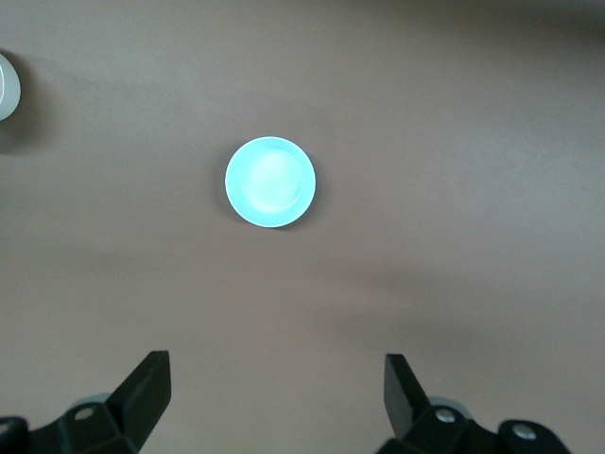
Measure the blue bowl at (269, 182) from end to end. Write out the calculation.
True span ≈ 12.5 cm
Opposite edges: (225, 182), (316, 182)
Span in the image = 316 − 225 = 91 px
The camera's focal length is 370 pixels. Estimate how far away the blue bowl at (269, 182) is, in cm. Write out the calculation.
Depth = focal length × true span / span in the image = 370 × 12.5 / 91 = 50.8 cm
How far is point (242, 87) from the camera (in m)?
0.510
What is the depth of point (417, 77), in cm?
51.4
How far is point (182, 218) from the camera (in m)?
0.536
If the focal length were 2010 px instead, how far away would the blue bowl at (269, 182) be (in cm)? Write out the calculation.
Depth = focal length × true span / span in the image = 2010 × 12.5 / 91 = 276.1 cm
